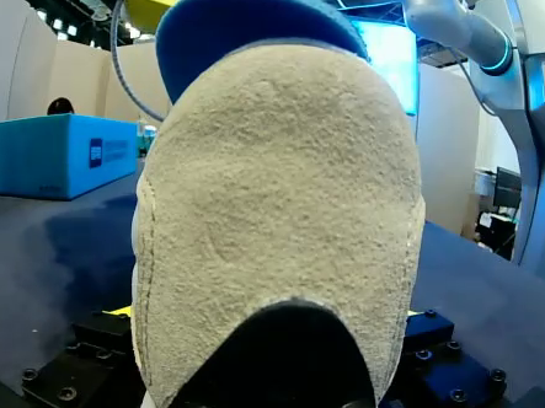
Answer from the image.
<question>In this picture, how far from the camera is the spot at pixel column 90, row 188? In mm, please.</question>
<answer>401mm</answer>
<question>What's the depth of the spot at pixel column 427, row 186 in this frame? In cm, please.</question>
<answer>222cm</answer>
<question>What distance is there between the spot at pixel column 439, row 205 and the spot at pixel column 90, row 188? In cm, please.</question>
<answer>276cm</answer>
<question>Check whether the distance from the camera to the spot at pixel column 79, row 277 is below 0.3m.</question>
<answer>yep</answer>
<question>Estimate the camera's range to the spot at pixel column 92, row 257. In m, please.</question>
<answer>0.19m</answer>
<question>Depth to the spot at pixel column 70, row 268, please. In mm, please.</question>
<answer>159mm</answer>
